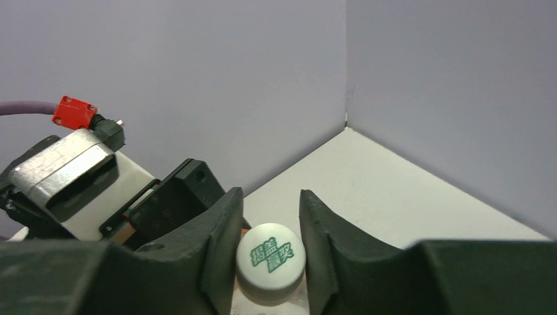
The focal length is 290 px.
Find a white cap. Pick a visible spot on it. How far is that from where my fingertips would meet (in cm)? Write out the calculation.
Where the fingertips would meet: at (270, 192), depth: about 14.9 cm
White cap: at (271, 251), depth: about 11.6 cm
Forward = object depth - fingertip depth = 11.6 - 14.9 = -3.3 cm
Right of the fingertips: about 0.1 cm
Down from the fingertips: about 2.0 cm
Straight-line distance = sqrt(forward^2 + right^2 + down^2) = sqrt((-3.3)^2 + 0.1^2 + 2.0^2) = 3.9 cm
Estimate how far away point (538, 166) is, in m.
0.60
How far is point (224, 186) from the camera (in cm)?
81.6
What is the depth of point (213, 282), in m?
0.08
